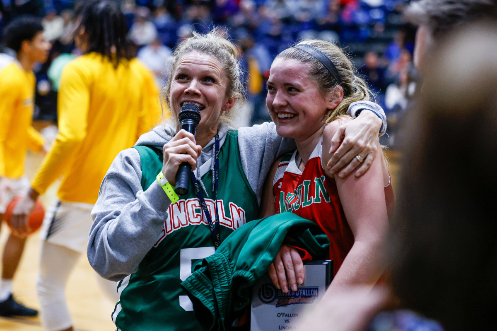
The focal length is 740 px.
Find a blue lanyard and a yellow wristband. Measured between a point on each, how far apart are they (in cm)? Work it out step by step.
Blue lanyard: at (201, 197), depth ≈ 184.1 cm
Yellow wristband: at (167, 188), depth ≈ 167.2 cm
Gap across the image ≈ 7.0 cm
Depth gap = 184.1 − 167.2 = 16.9 cm
Total distance = √(gap across the image² + depth gap²) = √(7.0² + 16.9²) = 18.3 cm
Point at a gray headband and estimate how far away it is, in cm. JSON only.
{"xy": [321, 59], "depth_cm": 185.7}
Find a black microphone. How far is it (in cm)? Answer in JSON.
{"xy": [190, 127], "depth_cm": 175.2}
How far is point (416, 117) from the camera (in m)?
1.13
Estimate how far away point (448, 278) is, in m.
1.11
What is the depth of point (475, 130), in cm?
109.9
